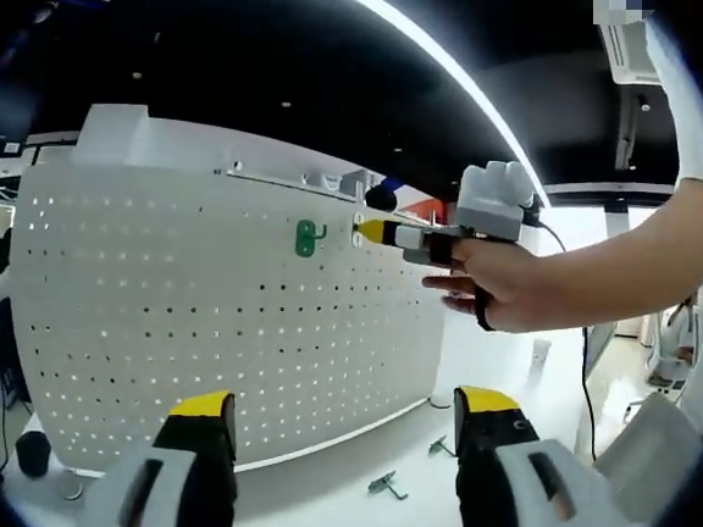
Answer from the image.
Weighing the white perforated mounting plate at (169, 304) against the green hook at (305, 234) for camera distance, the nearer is the white perforated mounting plate.
